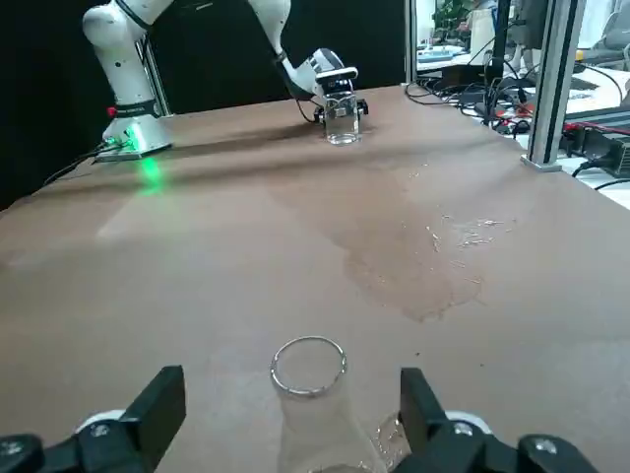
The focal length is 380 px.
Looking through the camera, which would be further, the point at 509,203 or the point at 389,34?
the point at 389,34

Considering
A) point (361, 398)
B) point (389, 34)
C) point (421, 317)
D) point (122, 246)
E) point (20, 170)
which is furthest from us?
point (389, 34)

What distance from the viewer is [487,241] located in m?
0.513

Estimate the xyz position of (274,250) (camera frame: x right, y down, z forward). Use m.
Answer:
(-0.062, 0.019, 0.564)

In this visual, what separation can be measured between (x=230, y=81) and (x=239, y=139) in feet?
2.213

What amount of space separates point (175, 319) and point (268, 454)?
21.6cm

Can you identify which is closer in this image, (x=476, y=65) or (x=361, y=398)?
(x=361, y=398)

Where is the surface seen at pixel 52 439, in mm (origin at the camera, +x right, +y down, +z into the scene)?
(-228, 174, 328)

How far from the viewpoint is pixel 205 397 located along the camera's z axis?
347 millimetres

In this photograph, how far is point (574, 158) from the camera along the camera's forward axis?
2.409 feet

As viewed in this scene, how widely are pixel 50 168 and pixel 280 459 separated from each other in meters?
1.086

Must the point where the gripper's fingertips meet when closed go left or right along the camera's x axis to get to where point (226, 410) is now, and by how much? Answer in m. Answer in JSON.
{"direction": "left", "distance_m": 0.070}

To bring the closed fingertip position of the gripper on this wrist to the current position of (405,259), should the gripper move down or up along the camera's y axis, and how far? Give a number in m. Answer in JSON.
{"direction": "up", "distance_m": 0.026}

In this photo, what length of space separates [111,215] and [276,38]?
2.103ft

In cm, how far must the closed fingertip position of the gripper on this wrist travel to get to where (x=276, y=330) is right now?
26.4

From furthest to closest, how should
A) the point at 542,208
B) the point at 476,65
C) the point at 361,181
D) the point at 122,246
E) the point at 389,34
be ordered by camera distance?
1. the point at 389,34
2. the point at 476,65
3. the point at 361,181
4. the point at 122,246
5. the point at 542,208

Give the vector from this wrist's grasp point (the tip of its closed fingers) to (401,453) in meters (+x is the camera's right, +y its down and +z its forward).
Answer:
(0.071, 0.104, 0.124)

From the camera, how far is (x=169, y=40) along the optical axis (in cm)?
165.4

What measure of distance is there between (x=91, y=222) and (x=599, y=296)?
0.833 m

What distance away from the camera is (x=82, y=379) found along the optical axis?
15.12 inches

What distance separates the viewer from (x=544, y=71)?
647 mm

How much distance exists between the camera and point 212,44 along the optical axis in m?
1.654

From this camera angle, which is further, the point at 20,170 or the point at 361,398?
the point at 20,170

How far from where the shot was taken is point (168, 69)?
1.711m

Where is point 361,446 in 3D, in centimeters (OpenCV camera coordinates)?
(3.4, 15.9, 28.8)

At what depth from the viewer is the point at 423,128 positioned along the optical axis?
41.46 inches

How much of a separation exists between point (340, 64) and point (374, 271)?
752 mm
